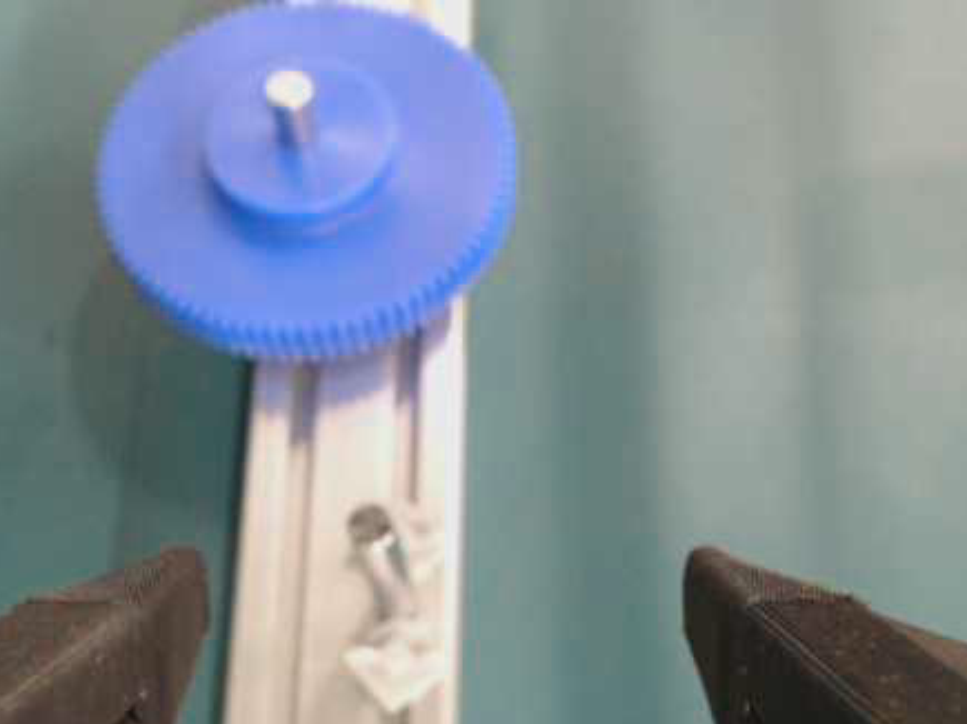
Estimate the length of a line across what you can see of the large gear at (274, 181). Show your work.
Physical span ≈ 12.3 cm
Edge pixels: (98, 172), (513, 194)
Span in the image = √((513 - 98)² + (194 - 172)²) = 416 px
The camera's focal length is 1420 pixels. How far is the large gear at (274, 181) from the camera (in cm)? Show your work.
Distance = focal length · physical span / span in the image = 1420 · 12.3 / 416 = 42.0 cm
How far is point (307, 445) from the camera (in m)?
0.415
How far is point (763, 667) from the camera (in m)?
0.137
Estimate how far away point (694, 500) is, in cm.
42.5
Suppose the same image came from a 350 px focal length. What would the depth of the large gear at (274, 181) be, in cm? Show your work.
Distance = focal length · physical span / span in the image = 350 · 12.3 / 416 = 10.3 cm
